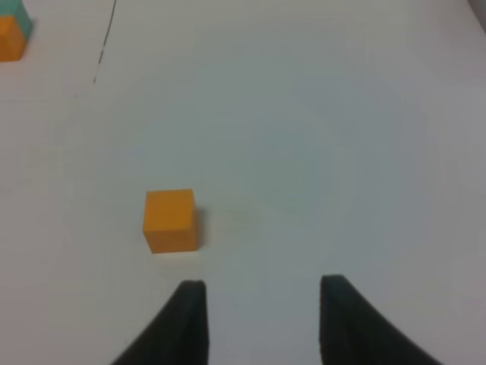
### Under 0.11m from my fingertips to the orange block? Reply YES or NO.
NO

